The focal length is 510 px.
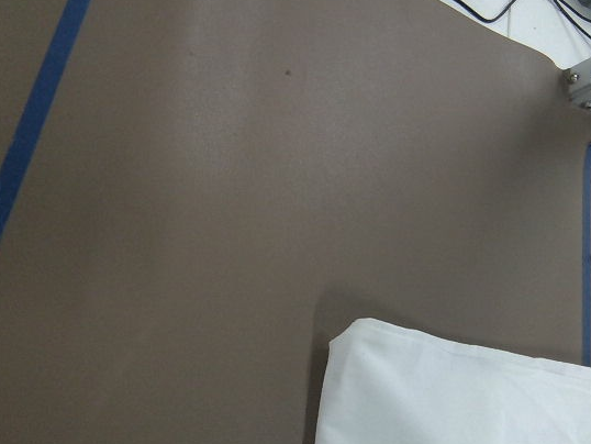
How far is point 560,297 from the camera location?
0.379 metres

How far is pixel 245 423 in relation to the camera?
0.258 meters

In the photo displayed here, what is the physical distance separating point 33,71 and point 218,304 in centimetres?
14.6

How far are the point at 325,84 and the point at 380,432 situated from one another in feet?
0.700

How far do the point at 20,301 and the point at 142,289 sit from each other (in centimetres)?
5.2

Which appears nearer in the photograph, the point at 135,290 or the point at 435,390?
the point at 135,290

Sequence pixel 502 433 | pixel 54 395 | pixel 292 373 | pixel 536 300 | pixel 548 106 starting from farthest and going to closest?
pixel 548 106
pixel 536 300
pixel 502 433
pixel 292 373
pixel 54 395

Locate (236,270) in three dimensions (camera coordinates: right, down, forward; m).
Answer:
(-0.031, 0.026, 0.273)

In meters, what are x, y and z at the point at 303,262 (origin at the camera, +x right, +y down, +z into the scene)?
(0.005, 0.023, 0.292)

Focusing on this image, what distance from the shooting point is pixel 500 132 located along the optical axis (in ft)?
1.276

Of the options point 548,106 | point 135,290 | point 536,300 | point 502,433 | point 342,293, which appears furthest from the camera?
point 548,106

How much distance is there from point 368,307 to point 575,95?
28.0 cm

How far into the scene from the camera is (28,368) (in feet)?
0.732

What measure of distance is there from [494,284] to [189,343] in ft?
0.708

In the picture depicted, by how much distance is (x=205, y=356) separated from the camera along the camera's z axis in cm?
25.7

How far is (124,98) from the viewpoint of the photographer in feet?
0.879

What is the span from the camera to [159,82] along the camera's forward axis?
10.95 inches

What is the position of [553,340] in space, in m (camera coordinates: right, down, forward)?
(0.187, 0.086, 0.366)

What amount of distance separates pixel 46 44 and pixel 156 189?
8.9cm

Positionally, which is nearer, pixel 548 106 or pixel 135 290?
pixel 135 290

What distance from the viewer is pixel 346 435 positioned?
0.279 meters

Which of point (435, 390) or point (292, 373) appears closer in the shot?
point (292, 373)

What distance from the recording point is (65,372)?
0.229 metres
